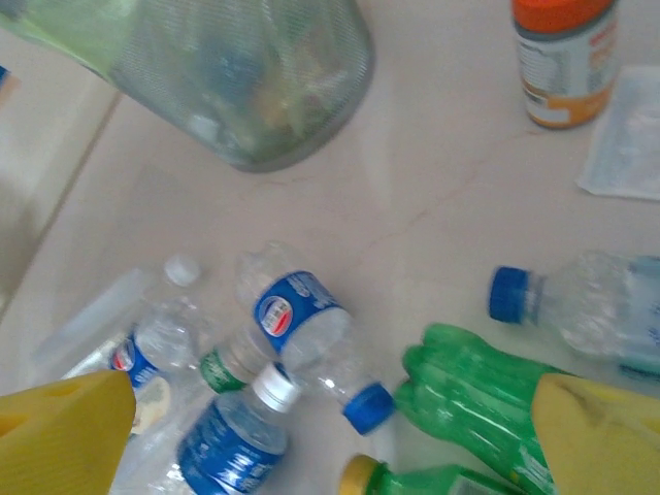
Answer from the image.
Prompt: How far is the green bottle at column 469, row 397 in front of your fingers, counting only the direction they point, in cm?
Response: 7.7 centimetres ahead.

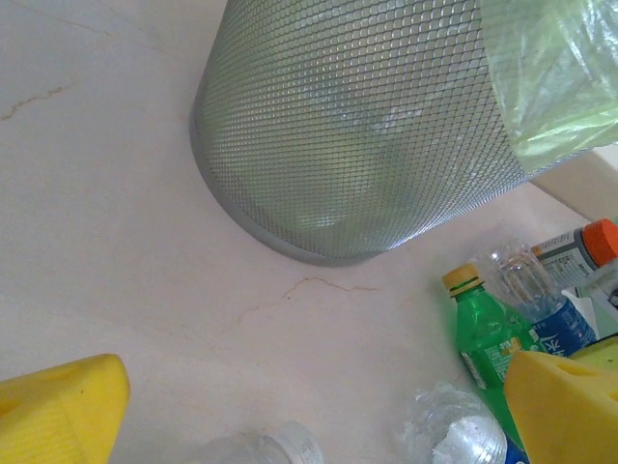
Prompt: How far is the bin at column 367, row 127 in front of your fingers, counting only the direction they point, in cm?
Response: 10.5 centimetres ahead.

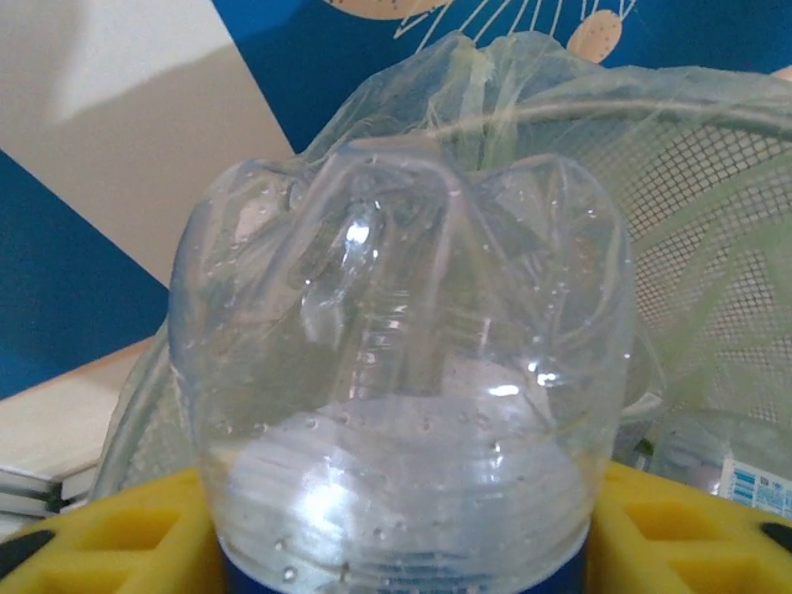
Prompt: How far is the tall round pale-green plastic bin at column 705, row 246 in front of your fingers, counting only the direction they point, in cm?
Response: 10.3 centimetres ahead.

